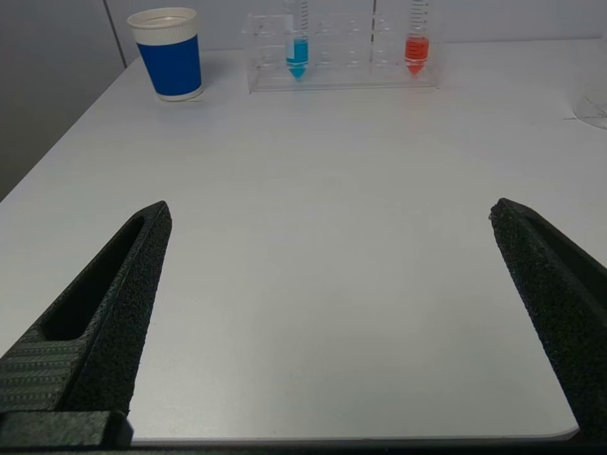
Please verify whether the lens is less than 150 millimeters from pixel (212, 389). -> No.
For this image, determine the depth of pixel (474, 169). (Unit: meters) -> I'd estimate 0.381 meters.
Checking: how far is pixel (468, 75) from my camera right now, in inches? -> Pixel (468, 75) sits about 21.4 inches away.
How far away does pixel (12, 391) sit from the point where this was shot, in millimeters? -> The depth is 65 millimeters.
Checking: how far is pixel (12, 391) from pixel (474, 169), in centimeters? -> I'd say 38.6 centimeters.
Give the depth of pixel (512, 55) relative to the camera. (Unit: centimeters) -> Looks like 59.7 centimeters.
